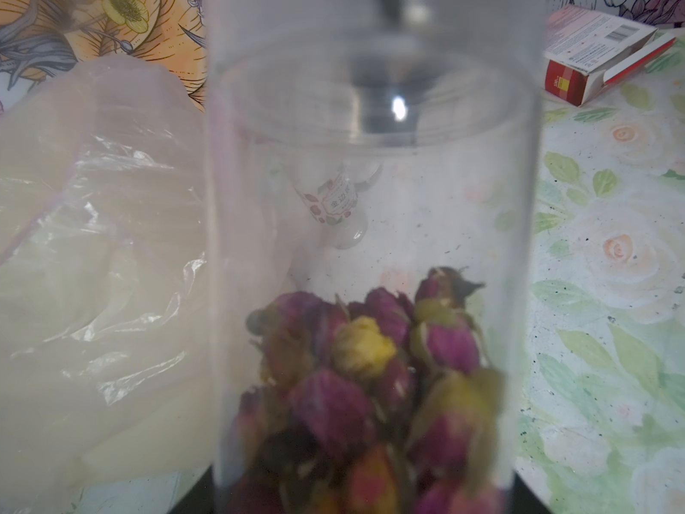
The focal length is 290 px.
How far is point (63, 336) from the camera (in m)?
0.108
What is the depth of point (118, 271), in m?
0.115
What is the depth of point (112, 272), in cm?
11.4
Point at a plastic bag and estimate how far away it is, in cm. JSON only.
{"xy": [86, 386], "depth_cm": 12.0}
